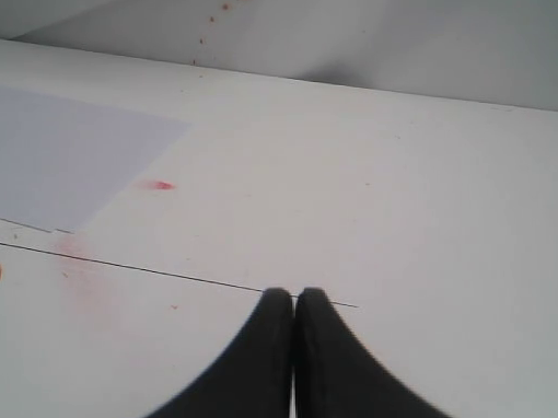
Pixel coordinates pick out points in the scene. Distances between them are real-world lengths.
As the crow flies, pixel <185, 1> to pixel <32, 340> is 48.9 centimetres.
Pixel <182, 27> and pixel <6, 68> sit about 22.4 centimetres from each other.
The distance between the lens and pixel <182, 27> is 70.8 centimetres.
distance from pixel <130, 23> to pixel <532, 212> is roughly 54.2 centimetres
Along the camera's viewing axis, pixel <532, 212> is 48.8 centimetres out.
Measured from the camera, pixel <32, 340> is 34.2 centimetres away.
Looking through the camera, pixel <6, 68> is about 68.3 centimetres away.
